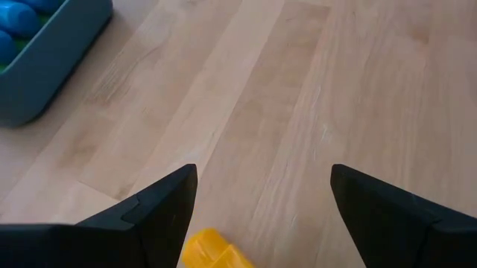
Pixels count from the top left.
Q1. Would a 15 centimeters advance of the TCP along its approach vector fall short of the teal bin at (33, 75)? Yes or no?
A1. No.

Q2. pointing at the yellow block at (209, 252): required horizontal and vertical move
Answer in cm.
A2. 2.8 centimeters left and 5.7 centimeters down.

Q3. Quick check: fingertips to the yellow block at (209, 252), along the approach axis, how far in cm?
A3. 1.3 centimeters.

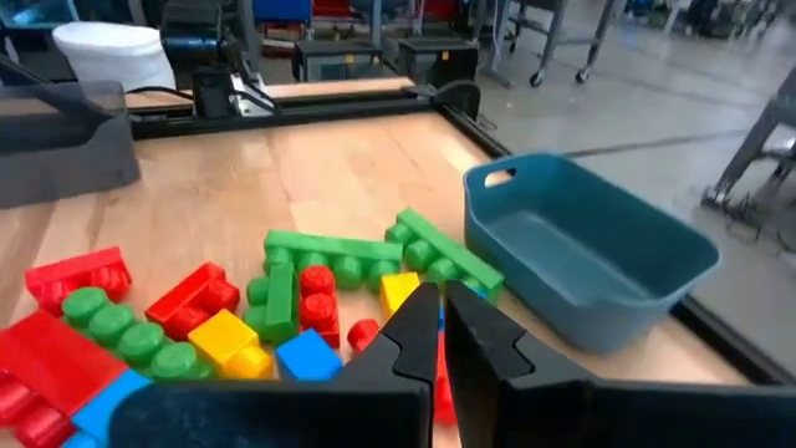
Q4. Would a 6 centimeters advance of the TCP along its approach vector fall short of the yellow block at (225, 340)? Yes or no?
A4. Yes.

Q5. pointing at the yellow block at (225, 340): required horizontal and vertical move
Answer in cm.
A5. 13.3 centimeters left and 11.6 centimeters down.

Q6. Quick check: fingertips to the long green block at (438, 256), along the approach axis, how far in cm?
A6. 24.9 centimeters.

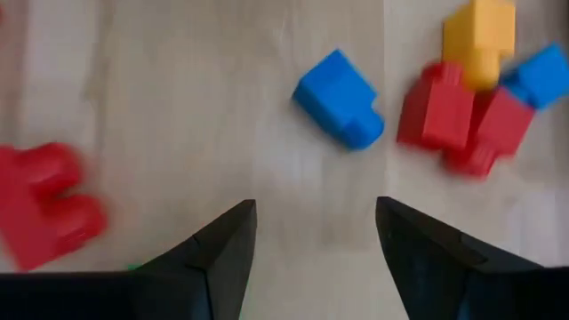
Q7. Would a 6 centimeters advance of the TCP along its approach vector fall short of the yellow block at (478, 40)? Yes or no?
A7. Yes.

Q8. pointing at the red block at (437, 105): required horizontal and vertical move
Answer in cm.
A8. 8.4 centimeters right and 2.6 centimeters up.

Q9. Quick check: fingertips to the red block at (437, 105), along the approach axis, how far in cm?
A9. 8.5 centimeters.

